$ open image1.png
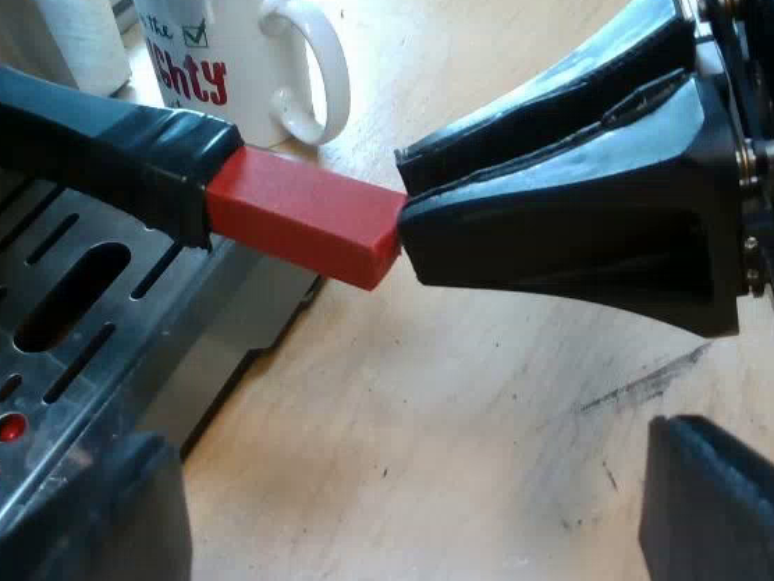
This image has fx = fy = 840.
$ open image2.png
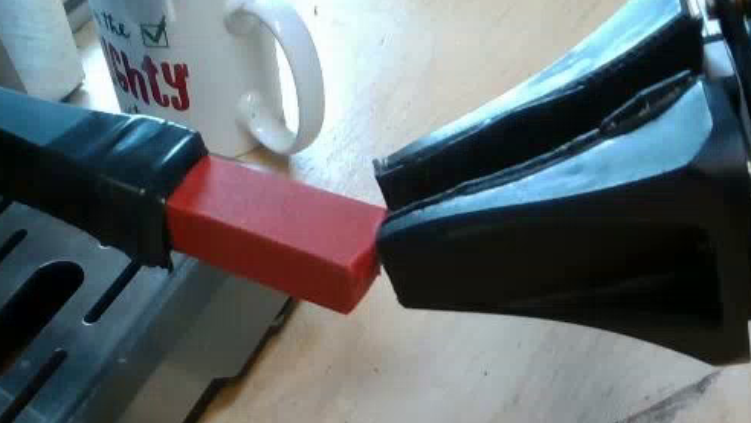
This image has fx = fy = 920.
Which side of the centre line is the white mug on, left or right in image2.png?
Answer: left
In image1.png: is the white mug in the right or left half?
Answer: left
